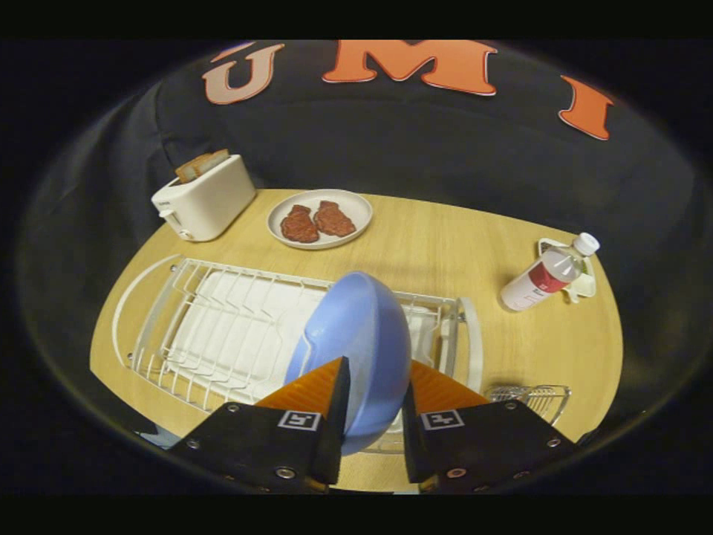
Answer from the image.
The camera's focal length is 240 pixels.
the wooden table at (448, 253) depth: 15.0 inches
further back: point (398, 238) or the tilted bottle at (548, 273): Point (398, 238)
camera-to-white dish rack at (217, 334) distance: 11.5 inches
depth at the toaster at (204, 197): 13.8 inches
